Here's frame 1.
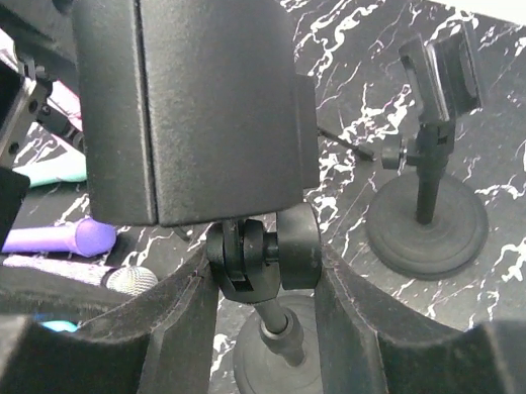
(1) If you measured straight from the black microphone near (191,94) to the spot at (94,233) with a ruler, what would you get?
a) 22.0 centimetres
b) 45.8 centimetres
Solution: b)
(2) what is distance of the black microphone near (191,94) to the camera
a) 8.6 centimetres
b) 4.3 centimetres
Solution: a)
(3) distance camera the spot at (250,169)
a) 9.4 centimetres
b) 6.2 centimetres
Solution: a)
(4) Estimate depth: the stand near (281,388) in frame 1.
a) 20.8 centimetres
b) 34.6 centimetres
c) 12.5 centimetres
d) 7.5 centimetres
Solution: b)
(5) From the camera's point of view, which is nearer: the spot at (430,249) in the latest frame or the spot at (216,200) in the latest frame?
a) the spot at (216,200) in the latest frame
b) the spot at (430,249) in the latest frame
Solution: a)
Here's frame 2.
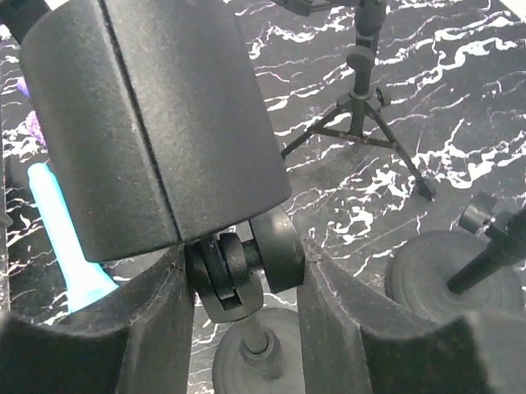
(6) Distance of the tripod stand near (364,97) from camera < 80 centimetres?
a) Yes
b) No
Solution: a)
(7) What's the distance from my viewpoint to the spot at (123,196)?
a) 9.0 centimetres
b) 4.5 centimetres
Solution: a)
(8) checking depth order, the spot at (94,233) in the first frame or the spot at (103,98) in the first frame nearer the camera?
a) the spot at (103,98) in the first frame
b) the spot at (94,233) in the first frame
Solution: a)
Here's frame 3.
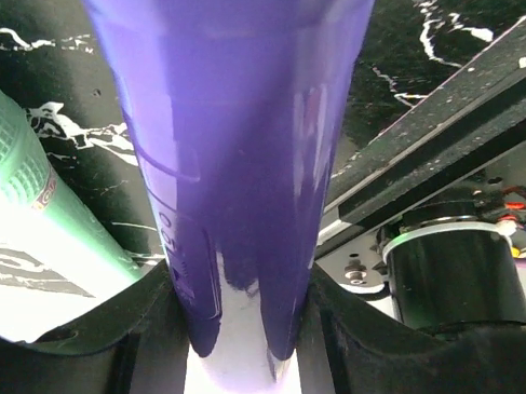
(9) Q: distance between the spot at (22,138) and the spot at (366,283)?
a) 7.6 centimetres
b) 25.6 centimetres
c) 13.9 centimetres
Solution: b)
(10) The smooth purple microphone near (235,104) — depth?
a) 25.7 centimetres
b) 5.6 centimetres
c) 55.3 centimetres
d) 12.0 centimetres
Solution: b)
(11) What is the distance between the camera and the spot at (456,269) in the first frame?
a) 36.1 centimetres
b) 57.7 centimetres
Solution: a)
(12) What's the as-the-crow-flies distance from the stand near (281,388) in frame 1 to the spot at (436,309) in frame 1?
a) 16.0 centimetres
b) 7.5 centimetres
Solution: a)
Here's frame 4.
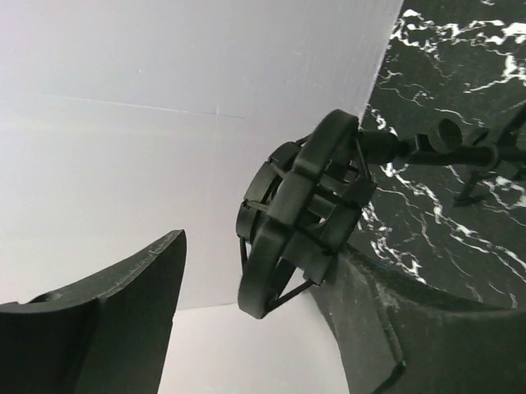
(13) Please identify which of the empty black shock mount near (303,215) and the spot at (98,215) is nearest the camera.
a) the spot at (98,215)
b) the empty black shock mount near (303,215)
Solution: b)
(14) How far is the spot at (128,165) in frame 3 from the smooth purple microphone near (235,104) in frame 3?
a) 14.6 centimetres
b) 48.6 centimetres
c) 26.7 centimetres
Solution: a)
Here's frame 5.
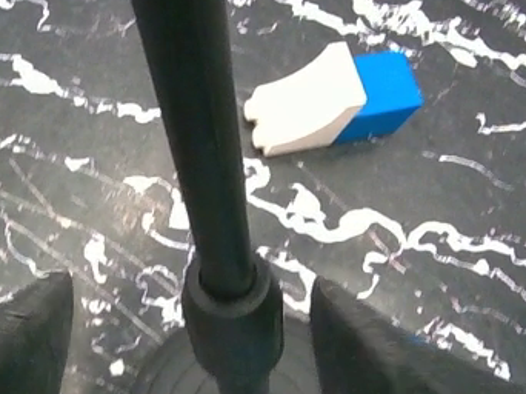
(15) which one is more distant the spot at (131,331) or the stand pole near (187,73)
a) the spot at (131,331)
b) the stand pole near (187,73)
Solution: a)
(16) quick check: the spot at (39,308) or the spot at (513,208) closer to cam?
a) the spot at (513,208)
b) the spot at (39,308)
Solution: b)
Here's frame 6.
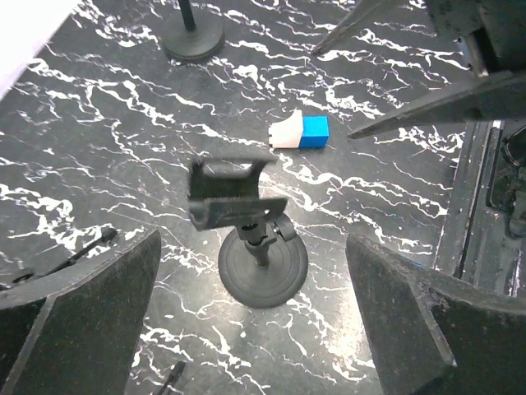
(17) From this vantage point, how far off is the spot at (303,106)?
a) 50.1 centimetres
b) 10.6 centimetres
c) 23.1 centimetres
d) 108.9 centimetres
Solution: a)
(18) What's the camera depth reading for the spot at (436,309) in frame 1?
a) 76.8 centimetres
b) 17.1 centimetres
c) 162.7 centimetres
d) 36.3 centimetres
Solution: d)
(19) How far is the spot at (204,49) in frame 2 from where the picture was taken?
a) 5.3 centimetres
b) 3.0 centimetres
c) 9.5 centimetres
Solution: c)
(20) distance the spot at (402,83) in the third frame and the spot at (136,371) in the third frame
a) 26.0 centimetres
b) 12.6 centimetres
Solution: b)
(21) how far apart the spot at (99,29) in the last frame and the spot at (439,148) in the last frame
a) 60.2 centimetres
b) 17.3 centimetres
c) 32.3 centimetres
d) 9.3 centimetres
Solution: a)
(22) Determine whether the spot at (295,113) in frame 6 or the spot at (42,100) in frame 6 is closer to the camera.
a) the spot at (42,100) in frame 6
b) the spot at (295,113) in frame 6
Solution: b)
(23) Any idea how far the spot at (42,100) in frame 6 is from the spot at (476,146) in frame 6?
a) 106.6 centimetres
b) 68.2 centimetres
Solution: b)
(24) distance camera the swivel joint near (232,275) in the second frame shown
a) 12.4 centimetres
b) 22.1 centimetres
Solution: a)
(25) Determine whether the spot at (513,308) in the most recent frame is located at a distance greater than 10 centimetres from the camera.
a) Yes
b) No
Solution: b)
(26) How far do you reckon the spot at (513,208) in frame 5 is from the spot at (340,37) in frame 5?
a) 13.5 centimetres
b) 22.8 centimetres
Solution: a)
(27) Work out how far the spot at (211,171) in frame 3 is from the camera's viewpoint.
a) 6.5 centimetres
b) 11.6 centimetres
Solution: a)
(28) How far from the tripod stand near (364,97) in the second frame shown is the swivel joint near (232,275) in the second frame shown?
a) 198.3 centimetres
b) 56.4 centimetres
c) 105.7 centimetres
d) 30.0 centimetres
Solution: d)
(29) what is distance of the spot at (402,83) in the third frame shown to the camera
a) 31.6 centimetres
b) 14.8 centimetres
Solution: b)
